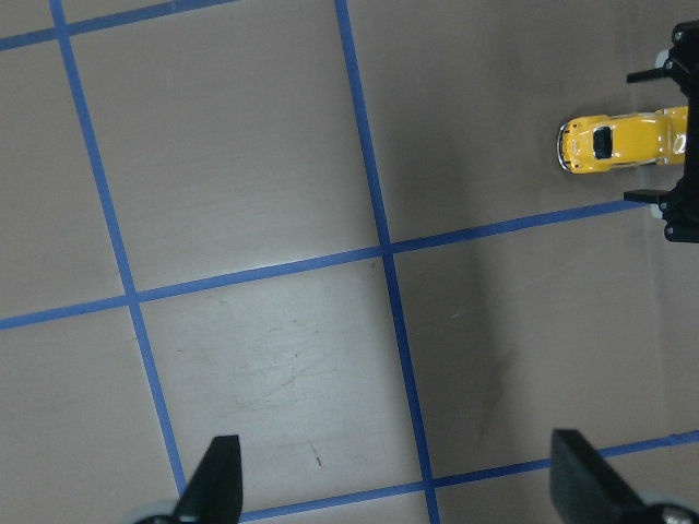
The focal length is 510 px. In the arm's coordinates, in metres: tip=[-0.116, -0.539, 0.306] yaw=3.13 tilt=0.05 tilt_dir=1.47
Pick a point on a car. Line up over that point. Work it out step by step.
Car: at (601, 142)
Where the gripper would land: (367, 274)
Error right in the image: about 0.193 m
Error up in the image: about 0.116 m
Image right, in the arm's axes = (cos(yaw), sin(yaw)) = (cos(3.13), sin(3.13)) = (-1.000, 0.012)
Image up, in the arm's axes = (-sin(yaw), cos(yaw)) = (-0.012, -1.000)
Move = error right * image right + error up * image up = 0.193 * (-1.000, 0.012) + 0.116 * (-0.012, -1.000) = (-0.194, -0.114) m
Goal = tip + move = (-0.116, -0.539) + (-0.194, -0.114) = (-0.310, -0.653) m
Distance to move = sqrt((-0.194)^2 + (-0.114)^2) = 0.225 m
Already lined up (within 0.02 m)? 0.225 >= 0.02, so no
